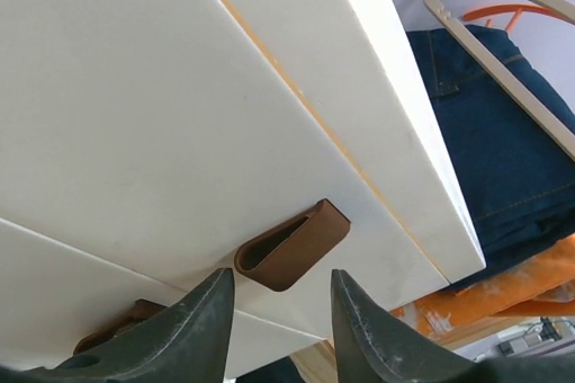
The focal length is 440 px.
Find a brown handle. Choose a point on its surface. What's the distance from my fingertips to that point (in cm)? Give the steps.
Where the fingertips would meet: at (281, 278), depth ≈ 14.9 cm
Brown handle: at (293, 242), depth ≈ 13.7 cm
Ahead = object depth - fingertip depth = 13.7 - 14.9 = -1.2 cm
Right of the fingertips ≈ 0.4 cm
Down from the fingertips ≈ -1.3 cm
Straight-line distance = √(ahead² + right² + down²) = √((-1.2)² + 0.4² + (-1.3)²) = 1.8 cm
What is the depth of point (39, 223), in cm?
10.8
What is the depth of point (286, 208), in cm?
13.2
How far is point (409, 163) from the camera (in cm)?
12.9
